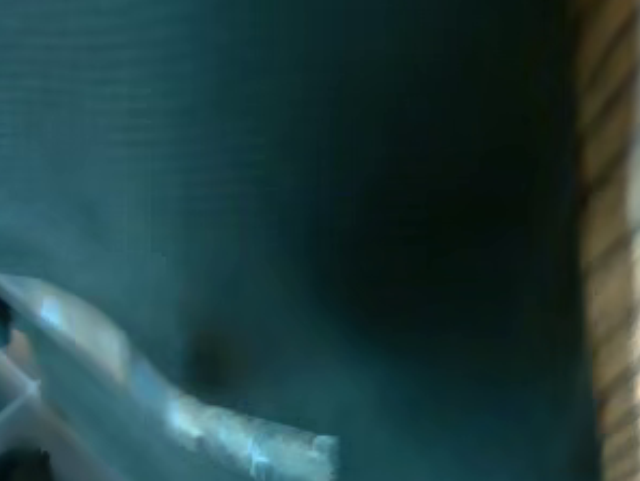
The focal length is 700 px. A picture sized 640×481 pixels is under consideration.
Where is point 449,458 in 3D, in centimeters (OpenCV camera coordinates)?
(2.1, 3.5, 11.1)

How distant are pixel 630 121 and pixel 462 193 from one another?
26mm

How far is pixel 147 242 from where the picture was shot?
0.10 m

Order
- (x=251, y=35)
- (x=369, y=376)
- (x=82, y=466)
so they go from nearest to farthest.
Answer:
(x=251, y=35), (x=369, y=376), (x=82, y=466)

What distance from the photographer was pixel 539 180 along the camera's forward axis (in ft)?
0.29

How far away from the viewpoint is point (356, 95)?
0.08 metres

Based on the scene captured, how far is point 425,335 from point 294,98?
38 mm

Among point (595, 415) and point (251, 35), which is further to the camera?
point (595, 415)

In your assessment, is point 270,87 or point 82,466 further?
point 82,466

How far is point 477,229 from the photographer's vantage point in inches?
3.55

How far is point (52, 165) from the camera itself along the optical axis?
0.366 feet

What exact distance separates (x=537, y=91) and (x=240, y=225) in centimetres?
4.1

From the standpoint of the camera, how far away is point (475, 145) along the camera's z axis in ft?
0.28

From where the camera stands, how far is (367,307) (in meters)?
0.10

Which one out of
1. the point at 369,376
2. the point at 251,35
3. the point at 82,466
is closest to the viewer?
the point at 251,35

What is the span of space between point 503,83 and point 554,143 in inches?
0.52

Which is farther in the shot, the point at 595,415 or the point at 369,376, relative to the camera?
the point at 595,415

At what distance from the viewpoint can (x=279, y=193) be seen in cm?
8.7

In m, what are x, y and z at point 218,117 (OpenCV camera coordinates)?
(-0.012, -0.015, 0.084)

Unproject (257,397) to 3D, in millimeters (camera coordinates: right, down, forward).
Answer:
(-10, 26, 116)

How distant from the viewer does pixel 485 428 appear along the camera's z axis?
0.354ft

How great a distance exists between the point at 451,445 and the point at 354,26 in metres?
0.07
